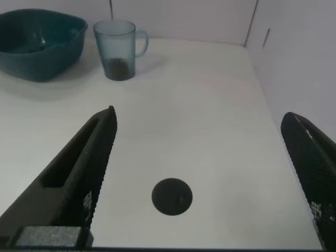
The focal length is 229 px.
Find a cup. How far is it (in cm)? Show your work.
Pixel: (119, 48)
Opposite edges: (121, 20), (121, 80)
Span in the image = 80 − 20 = 60 px
Physical span ≈ 12.8 cm
Distance = focal length × physical span / span in the image = 229 × 12.8 / 60 = 48.9 cm
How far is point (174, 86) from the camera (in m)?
0.518
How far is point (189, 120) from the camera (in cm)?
44.3
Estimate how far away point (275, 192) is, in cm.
34.5
